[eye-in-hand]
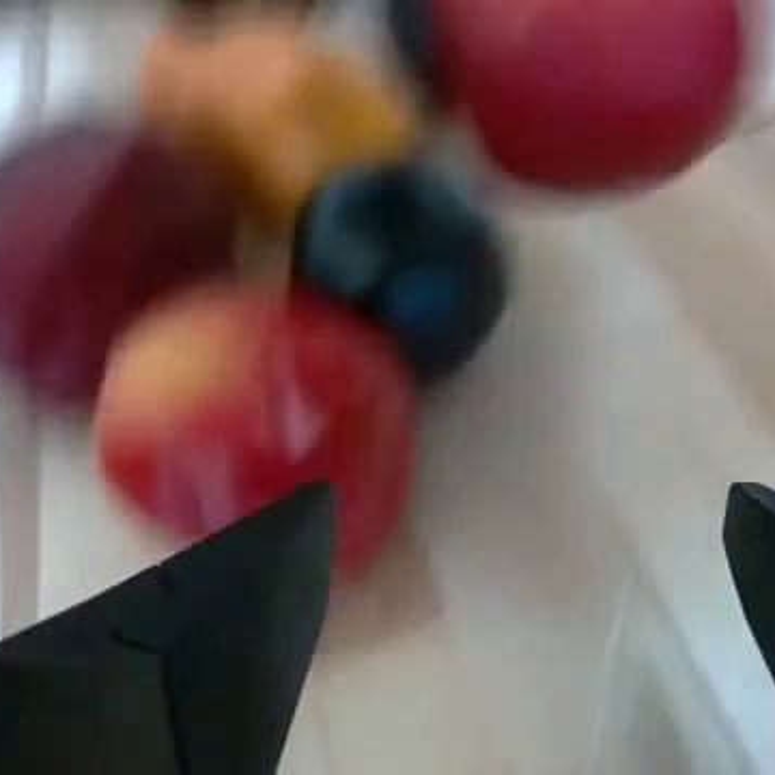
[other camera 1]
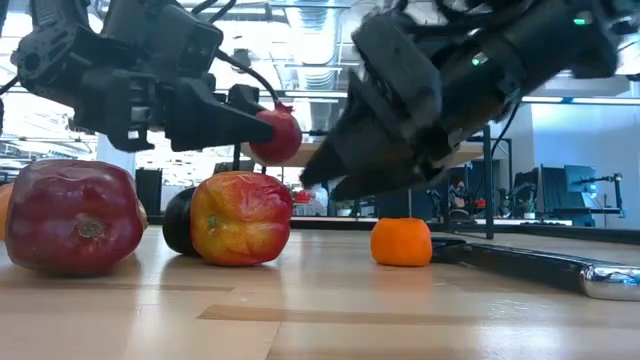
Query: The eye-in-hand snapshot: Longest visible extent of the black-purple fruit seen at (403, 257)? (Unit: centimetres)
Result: 5.3 centimetres
